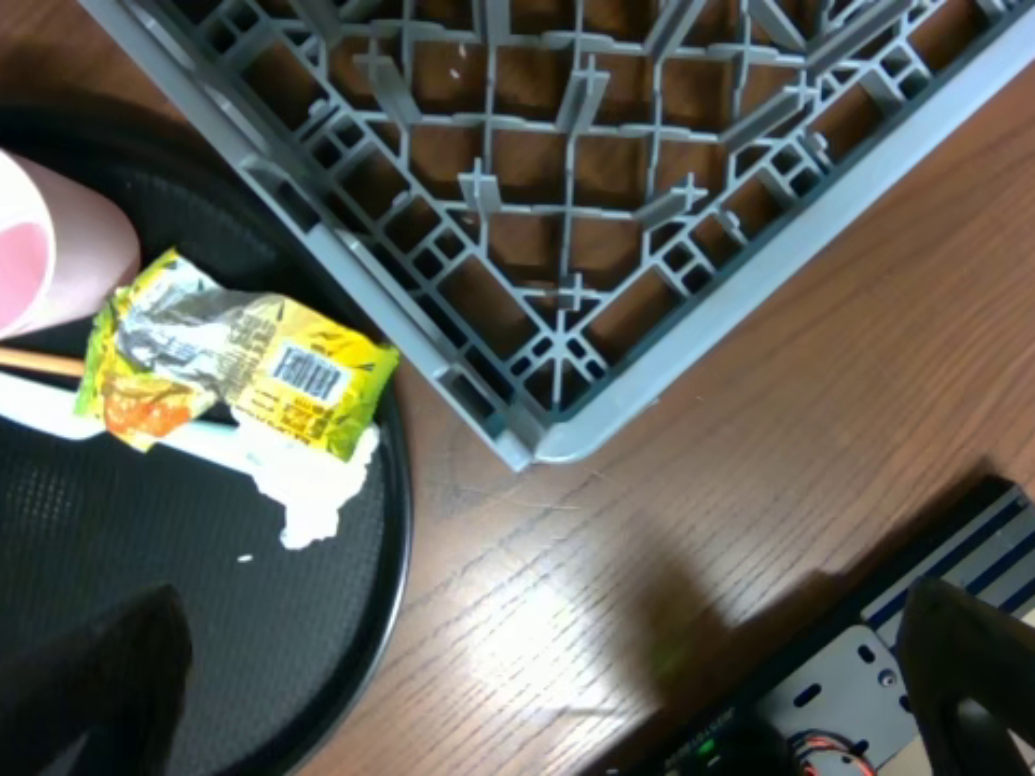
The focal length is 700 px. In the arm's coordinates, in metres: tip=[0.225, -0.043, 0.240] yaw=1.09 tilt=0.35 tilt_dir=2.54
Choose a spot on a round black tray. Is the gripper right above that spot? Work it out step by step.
Round black tray: pixel (24, 524)
Going straight down, the gripper lands at: (525, 448)
Error right in the picture ≈ -0.242 m
Error up in the picture ≈ -0.055 m
Picture right, in the arm's axes = (cos(yaw), sin(yaw)) = (cos(1.09), sin(1.09)) = (0.462, 0.887)
Picture up, in the arm's axes = (-sin(yaw), cos(yaw)) = (-0.887, 0.462)
Move = error right × picture right + error up × picture up = -0.242 × (0.462, 0.887) + (-0.055) × (-0.887, 0.462) = (-0.063, -0.240) m
Goal = tip + move = (0.225, -0.043) + (-0.063, -0.240) = (0.162, -0.283) m
Length of the move = √((-0.063)² + (-0.240)²) = 0.248 m
Lined up (within 0.02 m)? 0.248 ≥ 0.02, so no
